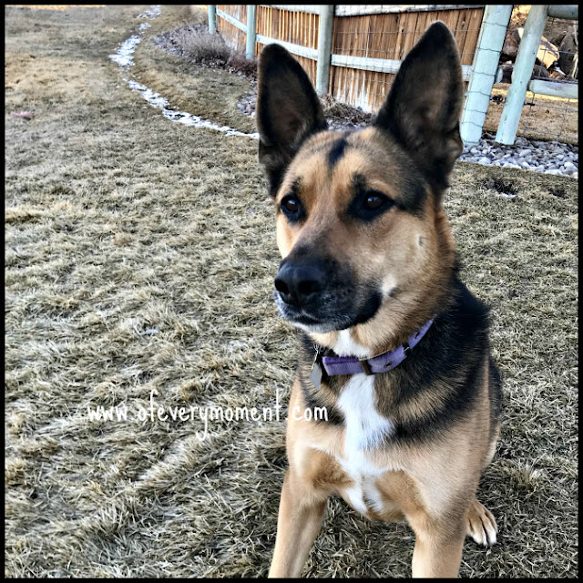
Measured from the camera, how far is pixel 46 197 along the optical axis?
5.98 meters

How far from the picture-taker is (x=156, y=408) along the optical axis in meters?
2.99

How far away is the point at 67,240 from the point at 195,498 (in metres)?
3.73

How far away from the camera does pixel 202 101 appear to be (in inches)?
400

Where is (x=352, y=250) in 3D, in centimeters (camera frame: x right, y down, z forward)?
(24, -16, 169)

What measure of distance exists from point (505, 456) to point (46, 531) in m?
2.67

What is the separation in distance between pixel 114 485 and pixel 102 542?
0.32 m

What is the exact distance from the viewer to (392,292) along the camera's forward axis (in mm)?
1777

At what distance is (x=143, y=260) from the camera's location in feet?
15.3

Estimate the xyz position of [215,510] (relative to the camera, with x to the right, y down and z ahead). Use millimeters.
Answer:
(-422, 1215, 2375)

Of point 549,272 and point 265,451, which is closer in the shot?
point 265,451

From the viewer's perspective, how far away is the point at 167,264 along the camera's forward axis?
14.9ft

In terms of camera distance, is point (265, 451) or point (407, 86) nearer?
point (407, 86)

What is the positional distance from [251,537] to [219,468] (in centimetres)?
49

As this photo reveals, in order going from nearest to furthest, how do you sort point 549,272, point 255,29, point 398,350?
point 398,350 → point 549,272 → point 255,29

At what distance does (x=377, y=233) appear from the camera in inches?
68.6

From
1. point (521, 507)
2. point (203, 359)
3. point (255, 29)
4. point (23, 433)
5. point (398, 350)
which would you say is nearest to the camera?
point (398, 350)

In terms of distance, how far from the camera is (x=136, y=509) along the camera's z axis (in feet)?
7.83

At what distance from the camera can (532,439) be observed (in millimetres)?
2723

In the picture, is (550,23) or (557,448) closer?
(557,448)

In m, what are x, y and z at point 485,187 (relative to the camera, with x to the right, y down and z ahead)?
(2.66, -1.42, 5.85)

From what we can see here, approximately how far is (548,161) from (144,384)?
641 centimetres

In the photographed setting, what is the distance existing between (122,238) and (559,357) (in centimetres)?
452
